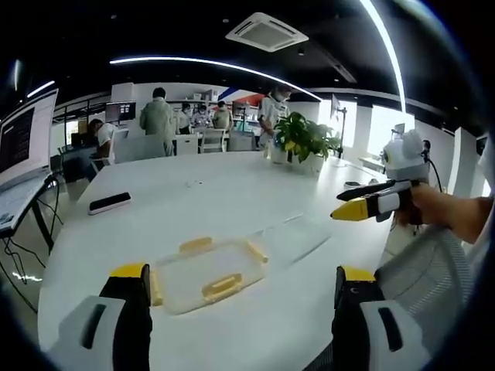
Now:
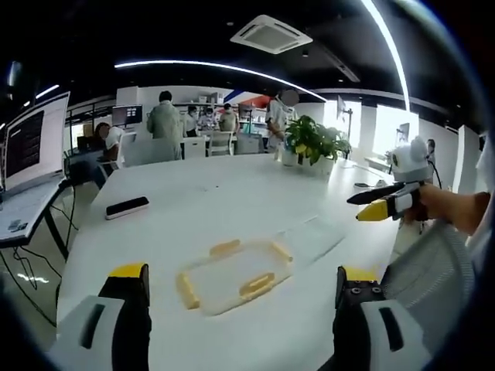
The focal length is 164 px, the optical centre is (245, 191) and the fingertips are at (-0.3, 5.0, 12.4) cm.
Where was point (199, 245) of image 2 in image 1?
[175, 241]
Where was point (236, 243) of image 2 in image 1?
[207, 241]
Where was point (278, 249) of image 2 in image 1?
[252, 249]
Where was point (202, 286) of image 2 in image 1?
[169, 283]
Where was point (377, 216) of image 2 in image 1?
[355, 215]
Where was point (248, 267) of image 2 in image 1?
[218, 267]
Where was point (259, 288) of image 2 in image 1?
[224, 290]
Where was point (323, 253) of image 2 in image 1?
[305, 253]
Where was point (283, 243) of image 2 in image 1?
[259, 243]
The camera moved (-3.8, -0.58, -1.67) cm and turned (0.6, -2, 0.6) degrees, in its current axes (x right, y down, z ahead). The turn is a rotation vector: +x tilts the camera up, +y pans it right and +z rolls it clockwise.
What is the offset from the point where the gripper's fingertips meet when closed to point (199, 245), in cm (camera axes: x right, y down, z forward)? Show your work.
In image 1: (175, 241)
Lens distortion: too large to triangulate
Estimated depth ~ 31.3 cm
Right of the camera ~ -9.3 cm
Down from the camera ~ 11.0 cm
From the fingertips = (right, down, depth) - fingertips = (-9.3, 11.0, 31.3) - (-0.3, 5.0, 12.4) = (-9.0, 6.0, 18.9) cm
Would closing now pinch that exact spot? no
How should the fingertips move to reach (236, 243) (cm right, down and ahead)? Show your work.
In image 1: (207, 241)
Lens distortion: small
Corrected for the turn = (207, 241) rotated by (-0.6, 2, -0.6) degrees = (213, 243)
Parallax in x = 213 - 236 = -23 px
Pixels from centre = 213 - 245 = -32 px
Depth = (focal length * move right - pixels from centre * move ahead) / parallax = (164 * (-3.8) - (-32) * (-1.67)) / (-23) = (-623.2 - 53.44) / (-23) = -676.64 / (-23) = 29.4 cm
Right of the camera ~ -1.7 cm
Down from the camera ~ 9.8 cm
From the fingertips = (right, down, depth) - fingertips = (-1.7, 9.8, 29.4) - (-0.3, 5.0, 12.4) = (-1.4, 4.8, 17.0) cm
Would closing now pinch that exact spot? no
